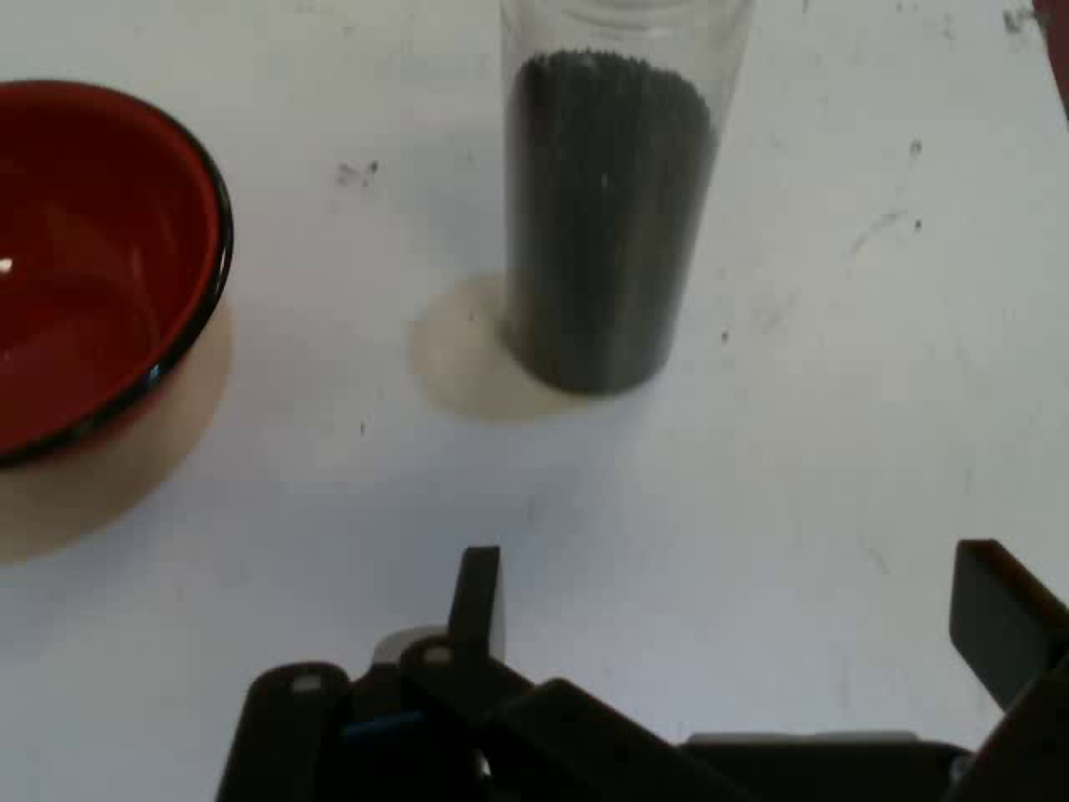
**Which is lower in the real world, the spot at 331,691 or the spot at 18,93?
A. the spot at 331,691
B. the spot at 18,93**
B.

